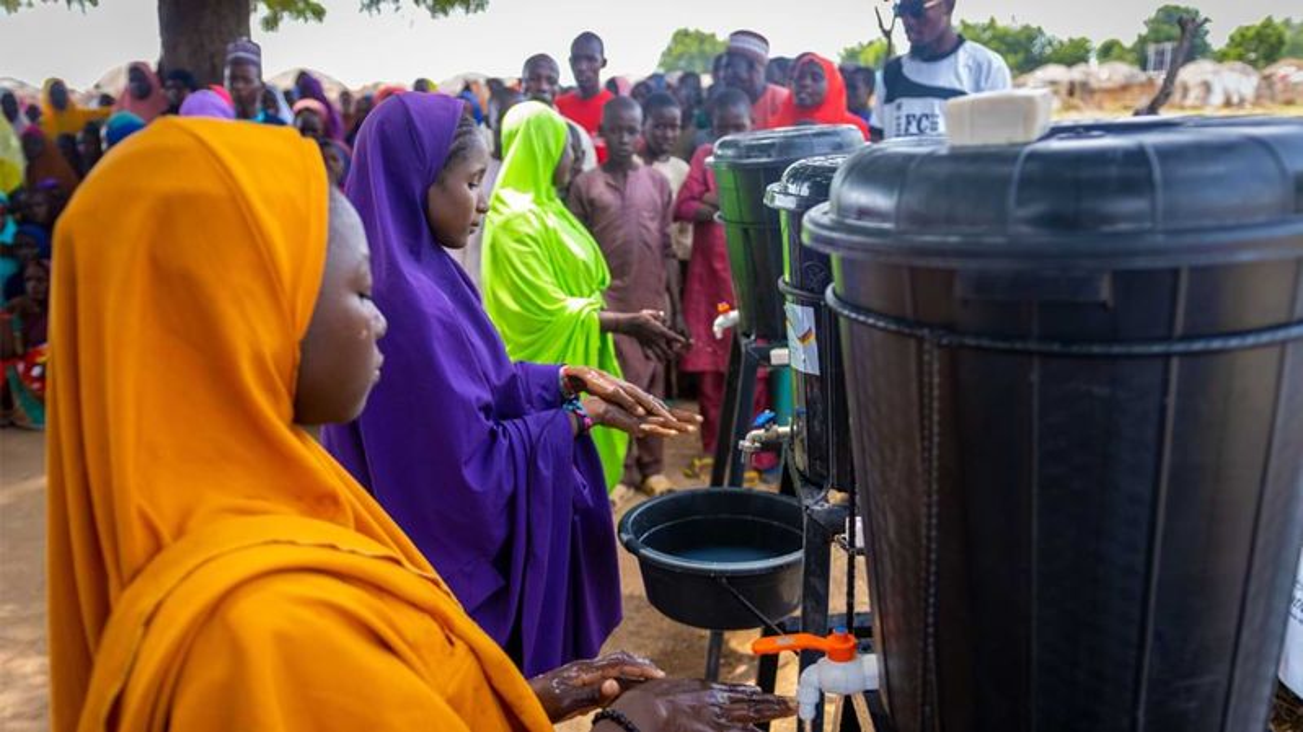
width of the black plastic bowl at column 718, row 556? 0.40 metres
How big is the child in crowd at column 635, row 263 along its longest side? 1.41 metres
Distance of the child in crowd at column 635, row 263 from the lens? 4.53 metres
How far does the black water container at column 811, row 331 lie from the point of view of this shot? 2.23 metres
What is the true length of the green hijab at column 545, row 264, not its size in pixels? 1.16 metres
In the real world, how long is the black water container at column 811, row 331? 0.57 metres
